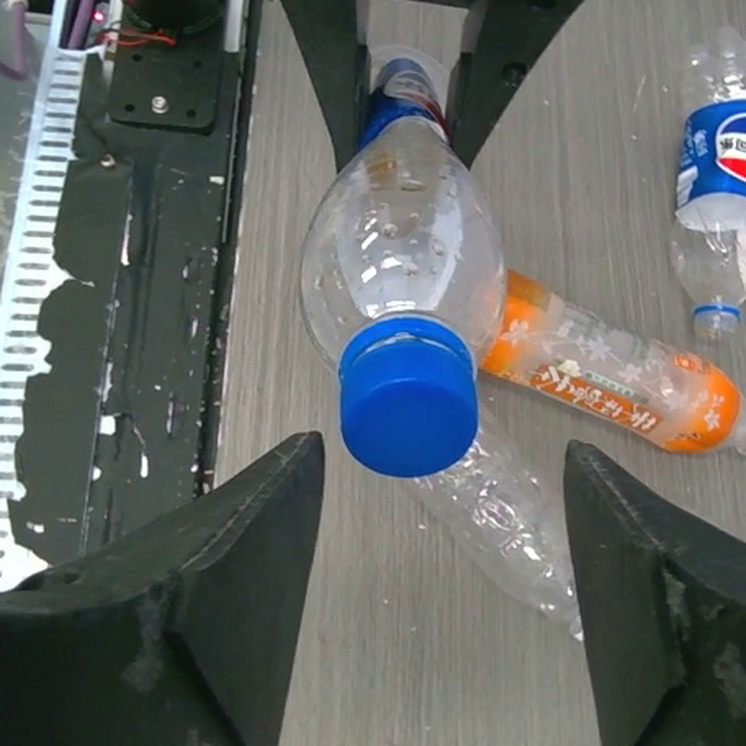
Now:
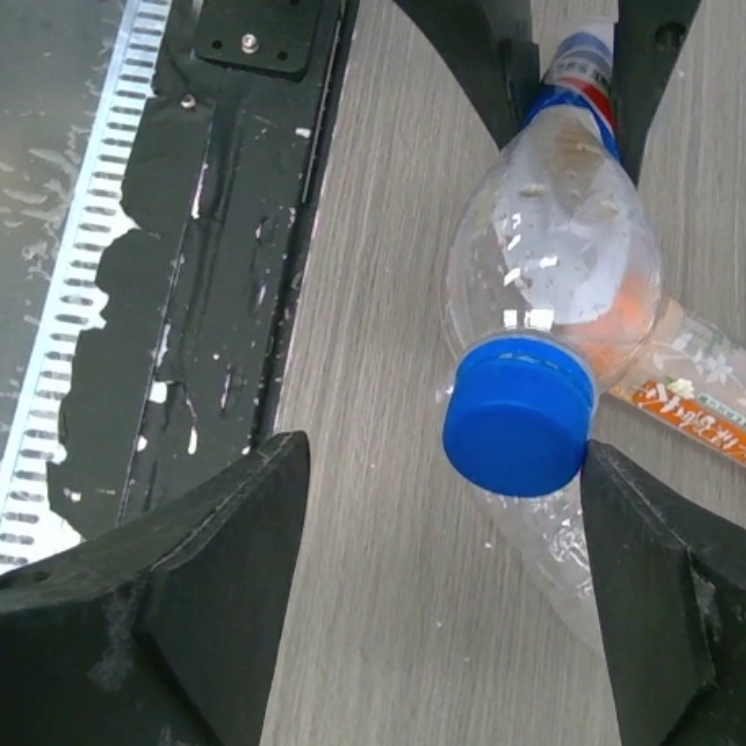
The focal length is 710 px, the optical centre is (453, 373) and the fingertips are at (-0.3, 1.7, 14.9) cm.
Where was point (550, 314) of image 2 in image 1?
[412, 304]
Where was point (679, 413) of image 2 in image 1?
[571, 390]
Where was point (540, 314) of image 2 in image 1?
[402, 304]
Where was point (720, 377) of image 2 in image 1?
[600, 355]
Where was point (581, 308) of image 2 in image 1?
[440, 293]
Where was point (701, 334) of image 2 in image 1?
[580, 321]
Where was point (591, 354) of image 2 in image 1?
[461, 331]
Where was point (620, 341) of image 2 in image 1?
[487, 318]
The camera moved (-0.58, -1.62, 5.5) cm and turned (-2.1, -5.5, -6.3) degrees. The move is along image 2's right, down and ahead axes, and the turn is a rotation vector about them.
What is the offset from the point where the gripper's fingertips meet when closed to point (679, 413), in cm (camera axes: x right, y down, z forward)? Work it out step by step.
Same point in image 1: (571, 390)
Lens distortion: small
Without the rotation = (571, 390) rotated by (2.1, 5.5, 6.3) degrees = (641, 381)
Shift in x = 641 - 679 = -38 px
Pixels from centre = 641 - 453 = 188 px
Depth = (focal length * move right - pixels from centre * move ahead) / shift = (710 * (-0.58) - 188 * 5.5) / (-38) = (-411.8 - 1034) / (-38) = -1445.8 / (-38) = 38.0 cm
Right of the camera = (x - centre x) * depth / focal length = (679 - 453) * 38.0 / 710 = 12.1 cm
Down from the camera = (y - centre y) * depth / focal length = (413 - 373) * 38.0 / 710 = 2.1 cm
From the fingertips = (right, down, depth) - fingertips = (12.1, 2.1, 38.0) - (-0.3, 1.7, 14.9) = (12.4, 0.4, 23.1) cm
Would closing now pinch that exact spot? no
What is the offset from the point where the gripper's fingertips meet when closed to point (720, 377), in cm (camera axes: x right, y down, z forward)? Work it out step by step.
Same point in image 1: (600, 355)
Lens distortion: small
Without the rotation = (600, 355) rotated by (2.1, 5.5, 6.3) degrees = (675, 349)
Shift in x = 675 - 720 = -45 px
Pixels from centre = 675 - 453 = 222 px
Depth = (focal length * move right - pixels from centre * move ahead) / shift = (710 * (-0.58) - 222 * 5.5) / (-45) = (-411.8 - 1221) / (-45) = -1632.8 / (-45) = 36.3 cm
Right of the camera = (x - centre x) * depth / focal length = (720 - 453) * 36.3 / 710 = 13.7 cm
Down from the camera = (y - centre y) * depth / focal length = (377 - 373) * 36.3 / 710 = 0.2 cm
From the fingertips = (right, down, depth) - fingertips = (13.7, 0.2, 36.3) - (-0.3, 1.7, 14.9) = (14.0, -1.5, 21.4) cm
Would closing now pinch that exact spot? no
